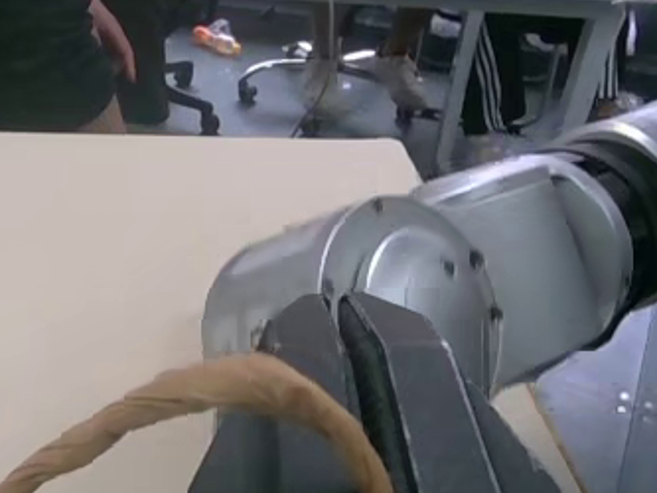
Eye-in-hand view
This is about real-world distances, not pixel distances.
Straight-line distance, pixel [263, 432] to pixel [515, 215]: 18.7 cm.
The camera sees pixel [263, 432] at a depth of 6.6 cm.
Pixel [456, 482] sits 6.4 cm from the camera.
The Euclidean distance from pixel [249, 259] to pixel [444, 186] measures 7.1 cm.
